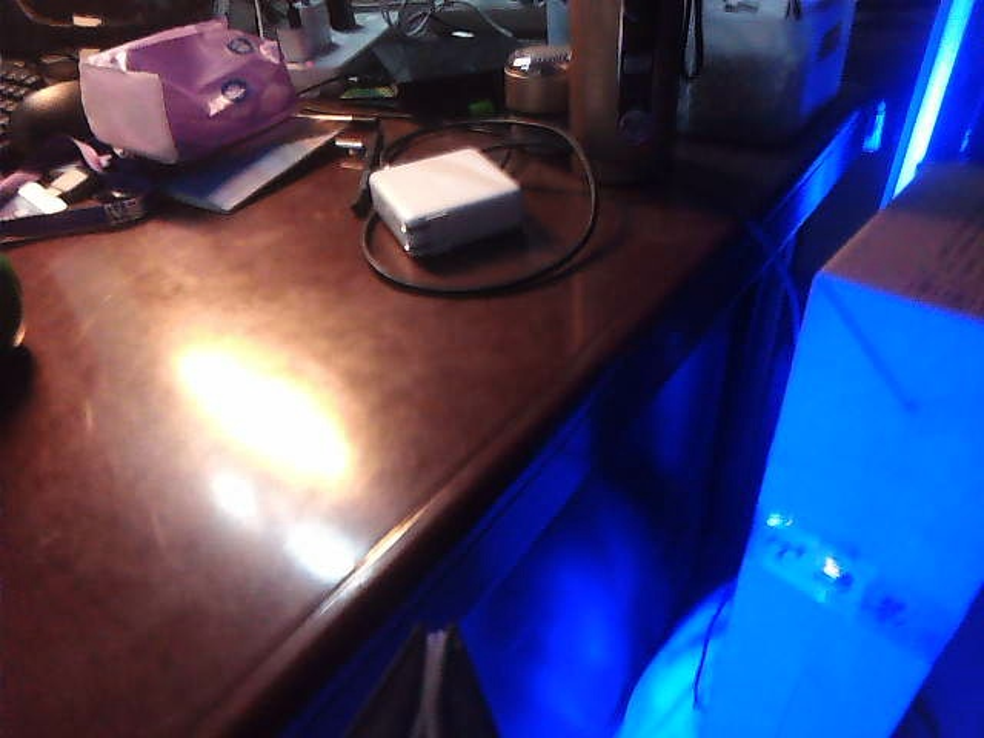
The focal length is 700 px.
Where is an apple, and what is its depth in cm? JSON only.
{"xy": [8, 306], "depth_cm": 34.8}
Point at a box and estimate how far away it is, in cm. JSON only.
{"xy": [907, 463], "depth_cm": 33.7}
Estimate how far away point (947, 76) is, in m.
0.579
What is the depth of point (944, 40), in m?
0.562
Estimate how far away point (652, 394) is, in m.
0.380
